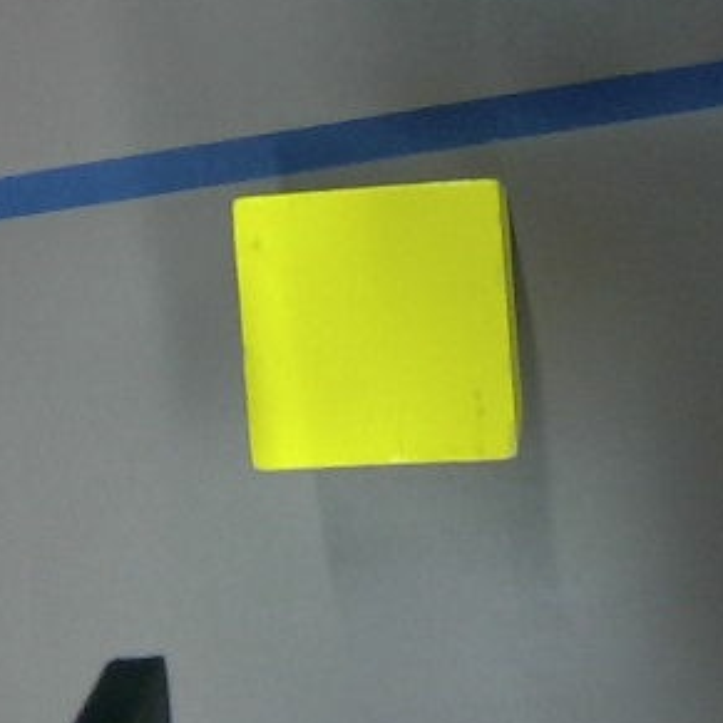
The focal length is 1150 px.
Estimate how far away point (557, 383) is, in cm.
25.5
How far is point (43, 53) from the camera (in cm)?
26.6
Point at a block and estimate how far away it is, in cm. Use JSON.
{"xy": [376, 286], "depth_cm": 20.9}
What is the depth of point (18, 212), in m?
0.267
